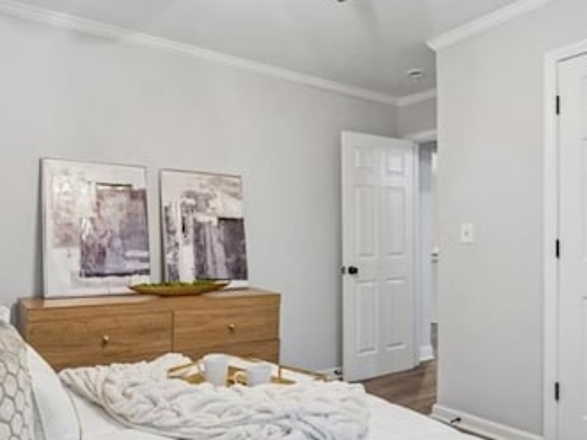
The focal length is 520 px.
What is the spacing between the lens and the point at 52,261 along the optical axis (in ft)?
9.28

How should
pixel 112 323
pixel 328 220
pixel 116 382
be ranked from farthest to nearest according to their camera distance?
pixel 328 220 → pixel 112 323 → pixel 116 382

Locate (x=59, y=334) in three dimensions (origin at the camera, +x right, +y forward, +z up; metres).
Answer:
(-1.14, 2.45, -0.56)

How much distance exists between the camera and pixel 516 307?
2.88 metres

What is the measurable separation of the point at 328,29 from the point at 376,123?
147 cm

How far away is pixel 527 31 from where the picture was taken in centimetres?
291

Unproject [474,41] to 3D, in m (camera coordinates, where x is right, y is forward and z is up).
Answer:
(1.07, 3.19, 1.04)

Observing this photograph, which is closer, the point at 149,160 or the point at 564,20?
the point at 564,20

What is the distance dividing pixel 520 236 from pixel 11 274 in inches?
110

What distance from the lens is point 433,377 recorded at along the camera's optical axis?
4229 millimetres

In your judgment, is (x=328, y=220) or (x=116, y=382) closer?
(x=116, y=382)

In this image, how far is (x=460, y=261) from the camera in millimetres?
3203

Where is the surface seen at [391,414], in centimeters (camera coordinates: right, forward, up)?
(27, 140, -54)

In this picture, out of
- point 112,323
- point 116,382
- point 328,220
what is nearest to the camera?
point 116,382

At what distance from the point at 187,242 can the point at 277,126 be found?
45.7 inches

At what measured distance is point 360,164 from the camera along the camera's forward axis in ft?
13.9

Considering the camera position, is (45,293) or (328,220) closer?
(45,293)

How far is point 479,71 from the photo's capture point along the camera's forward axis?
124 inches

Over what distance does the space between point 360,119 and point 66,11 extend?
2399 millimetres

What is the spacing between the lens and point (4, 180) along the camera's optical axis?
2774 mm

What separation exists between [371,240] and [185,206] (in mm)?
1617

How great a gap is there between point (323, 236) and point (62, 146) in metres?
2.01

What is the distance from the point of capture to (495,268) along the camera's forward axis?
3.00 meters
